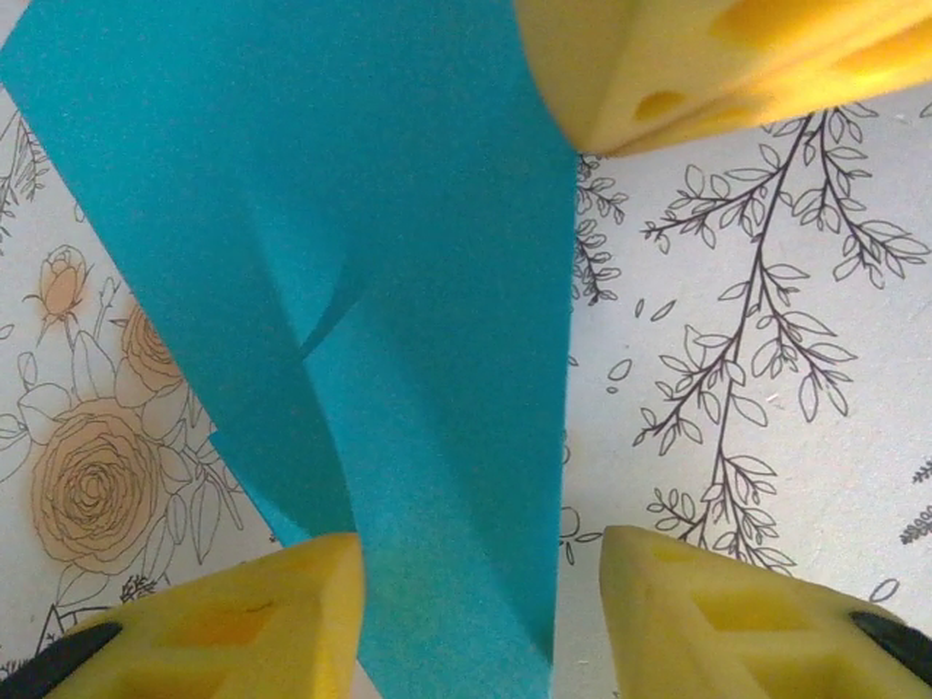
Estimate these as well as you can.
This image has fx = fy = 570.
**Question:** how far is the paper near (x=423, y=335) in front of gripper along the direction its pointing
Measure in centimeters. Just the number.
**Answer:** 4

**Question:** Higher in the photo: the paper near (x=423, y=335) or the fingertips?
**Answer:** the paper near (x=423, y=335)

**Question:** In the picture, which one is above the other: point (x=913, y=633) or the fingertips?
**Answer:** the fingertips

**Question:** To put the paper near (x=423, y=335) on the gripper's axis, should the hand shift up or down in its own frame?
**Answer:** up

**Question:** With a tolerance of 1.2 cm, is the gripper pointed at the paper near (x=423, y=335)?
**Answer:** no

